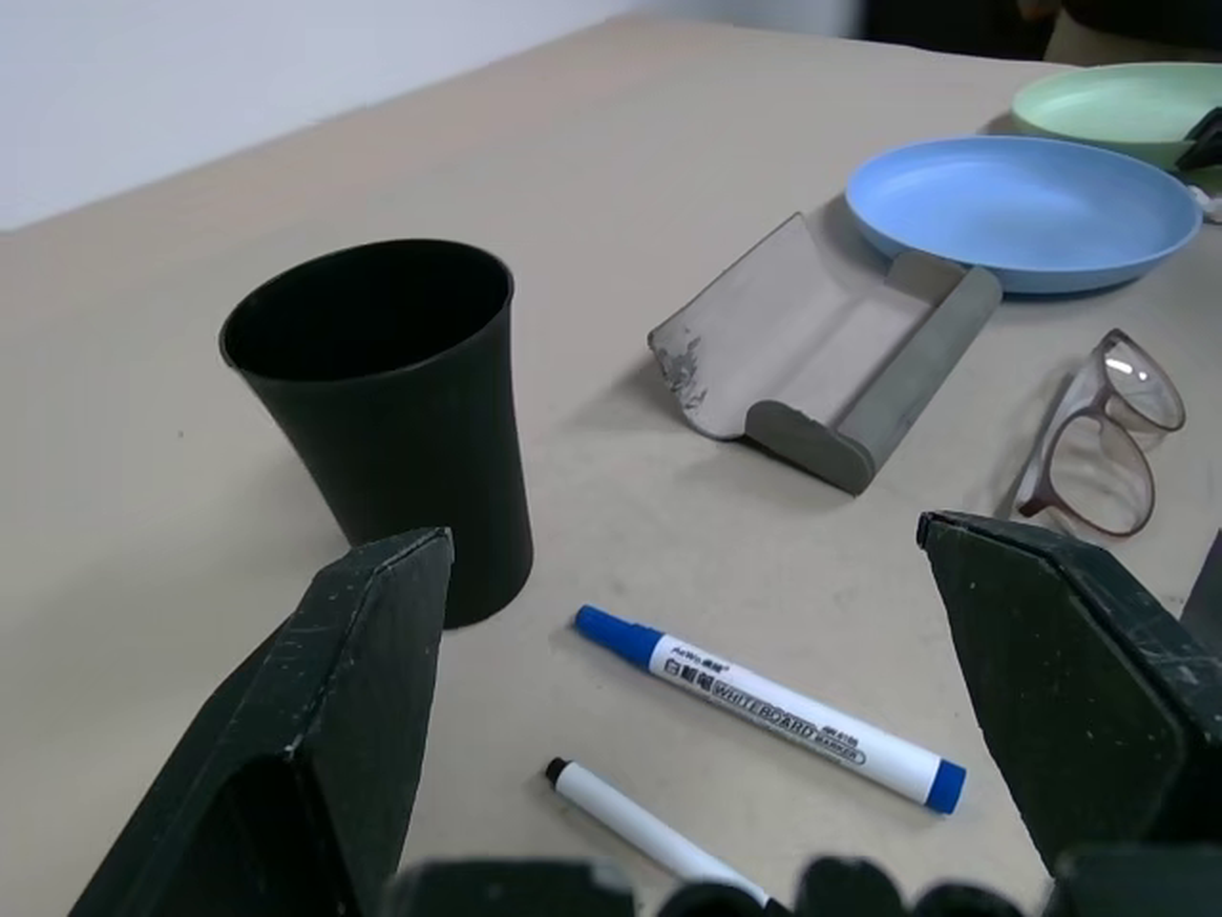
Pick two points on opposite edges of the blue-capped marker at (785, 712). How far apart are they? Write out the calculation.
Real size ≈ 12.2 cm
Opposite edges: (577, 614), (959, 794)
Size in the image = √((959 - 577)² + (794 - 614)²) = 422 px
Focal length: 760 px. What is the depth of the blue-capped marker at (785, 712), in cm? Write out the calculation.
Depth = focal length × real size / size in the image = 760 × 12.2 / 422 = 22.0 cm
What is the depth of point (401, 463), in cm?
20.3
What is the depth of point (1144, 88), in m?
0.595
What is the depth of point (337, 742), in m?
0.064
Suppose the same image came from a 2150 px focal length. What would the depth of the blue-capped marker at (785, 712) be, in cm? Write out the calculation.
Depth = focal length × real size / size in the image = 2150 × 12.2 / 422 = 62.2 cm
